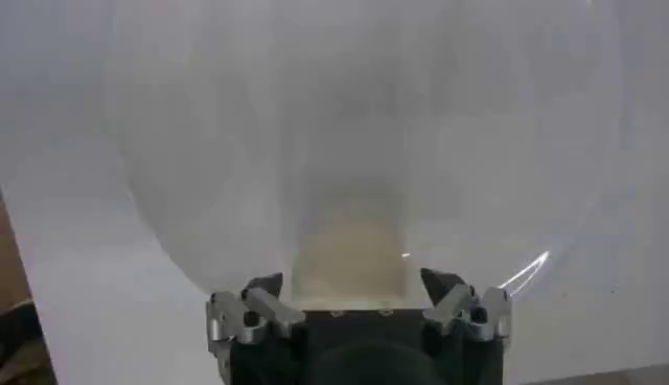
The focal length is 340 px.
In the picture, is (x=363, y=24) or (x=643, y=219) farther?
(x=643, y=219)

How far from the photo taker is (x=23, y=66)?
0.669 ft

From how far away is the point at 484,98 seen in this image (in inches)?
8.88

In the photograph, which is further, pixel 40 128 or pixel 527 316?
pixel 527 316

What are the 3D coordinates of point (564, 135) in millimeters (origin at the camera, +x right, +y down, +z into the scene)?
(159, -43, 235)

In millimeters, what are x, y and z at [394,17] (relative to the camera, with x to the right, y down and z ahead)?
(36, -112, 210)

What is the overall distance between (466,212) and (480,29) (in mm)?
121

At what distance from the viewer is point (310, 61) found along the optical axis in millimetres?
212

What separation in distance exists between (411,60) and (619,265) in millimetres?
228

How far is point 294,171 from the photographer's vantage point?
0.745 feet

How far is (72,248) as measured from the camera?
0.749 ft

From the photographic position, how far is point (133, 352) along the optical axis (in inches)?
9.72

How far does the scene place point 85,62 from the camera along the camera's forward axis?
206mm

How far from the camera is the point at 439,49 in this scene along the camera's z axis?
217 mm

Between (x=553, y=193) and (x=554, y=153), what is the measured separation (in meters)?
0.029

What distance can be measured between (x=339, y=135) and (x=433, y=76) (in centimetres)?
7.2

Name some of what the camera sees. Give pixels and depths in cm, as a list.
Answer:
- plate [314, 126]: 22.1 cm
- cream baozi [350, 251]: 24.3 cm
